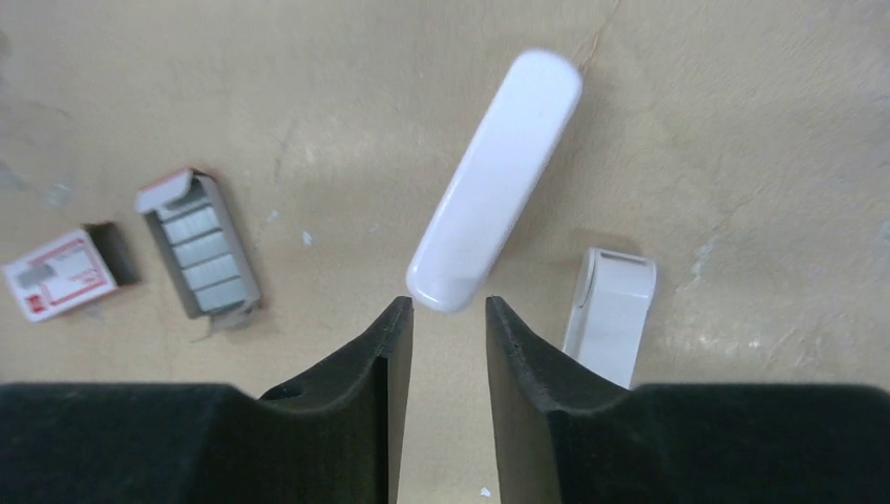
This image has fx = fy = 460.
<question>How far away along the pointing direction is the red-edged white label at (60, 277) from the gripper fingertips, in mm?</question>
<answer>67</answer>
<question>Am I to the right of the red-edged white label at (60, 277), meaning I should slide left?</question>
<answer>yes</answer>
